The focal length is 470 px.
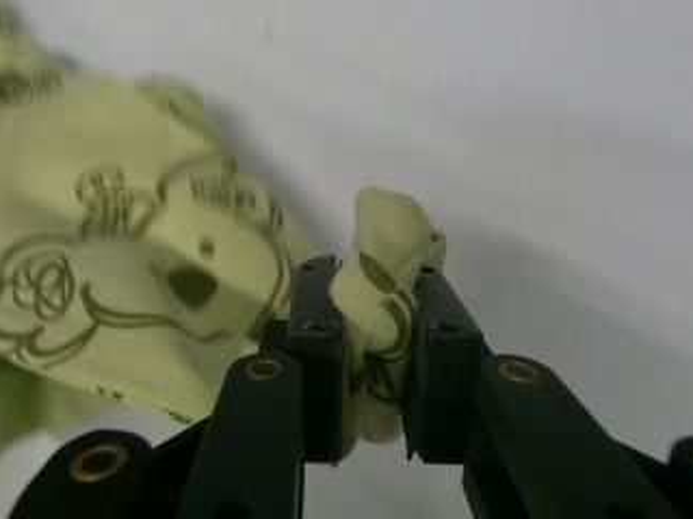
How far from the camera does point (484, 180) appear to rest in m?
0.167

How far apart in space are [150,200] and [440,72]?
0.386 feet

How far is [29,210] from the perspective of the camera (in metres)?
0.136

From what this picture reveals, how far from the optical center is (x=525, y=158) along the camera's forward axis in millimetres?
167

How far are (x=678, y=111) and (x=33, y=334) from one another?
0.670ft

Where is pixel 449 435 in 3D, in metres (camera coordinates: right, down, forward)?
(0.016, 0.027, 0.073)

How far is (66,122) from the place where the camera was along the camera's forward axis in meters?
0.157

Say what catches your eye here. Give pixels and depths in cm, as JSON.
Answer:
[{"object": "cloth", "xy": [74, 260], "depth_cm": 12.2}]

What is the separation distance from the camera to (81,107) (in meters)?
0.160

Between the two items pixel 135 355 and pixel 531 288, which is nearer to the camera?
pixel 135 355

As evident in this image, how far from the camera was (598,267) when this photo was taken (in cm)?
15.3

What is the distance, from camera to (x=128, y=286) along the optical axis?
11.8cm

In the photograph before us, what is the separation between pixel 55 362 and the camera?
0.106 m

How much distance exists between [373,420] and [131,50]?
0.676 ft

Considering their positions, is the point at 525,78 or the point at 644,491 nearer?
the point at 644,491

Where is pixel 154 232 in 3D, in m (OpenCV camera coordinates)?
(-0.058, -0.008, 0.139)

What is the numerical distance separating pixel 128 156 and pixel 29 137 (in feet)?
0.129

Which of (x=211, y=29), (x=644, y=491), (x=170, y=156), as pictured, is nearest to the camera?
(x=644, y=491)
